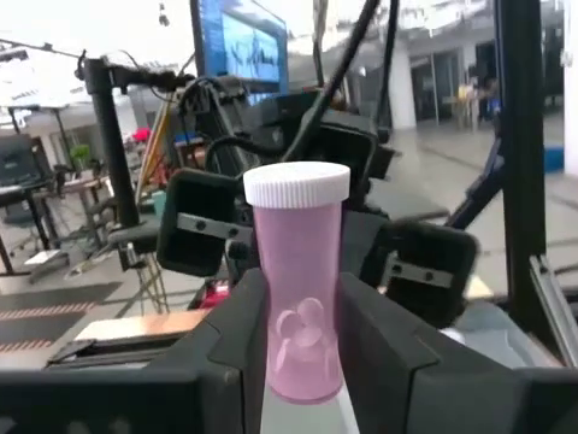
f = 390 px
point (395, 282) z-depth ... 23.8 centimetres
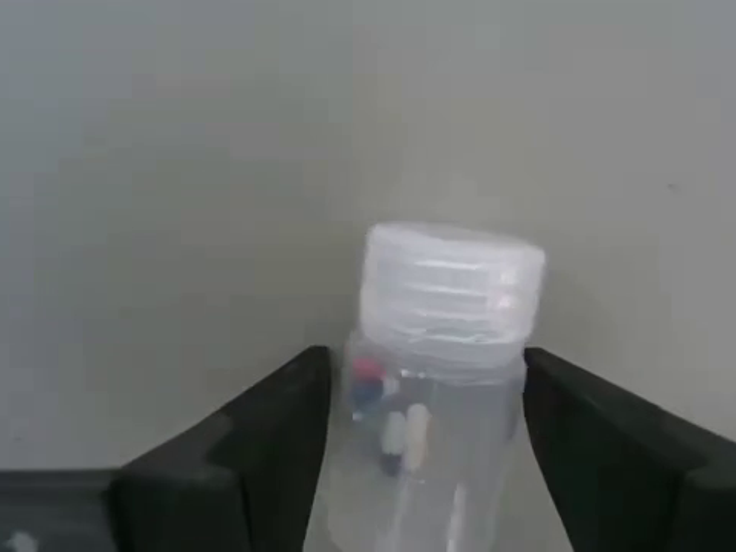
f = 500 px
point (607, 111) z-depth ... 12.2 centimetres
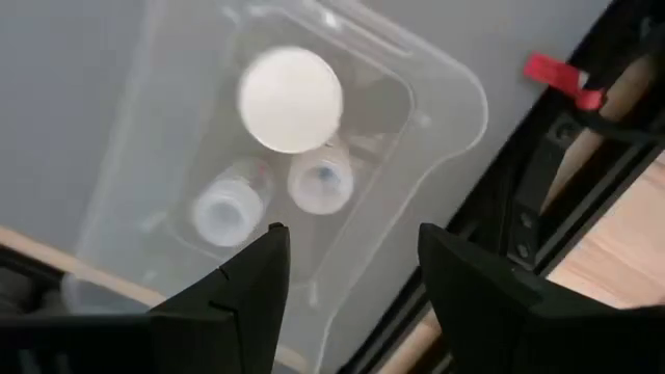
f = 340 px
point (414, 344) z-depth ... 27.1 centimetres
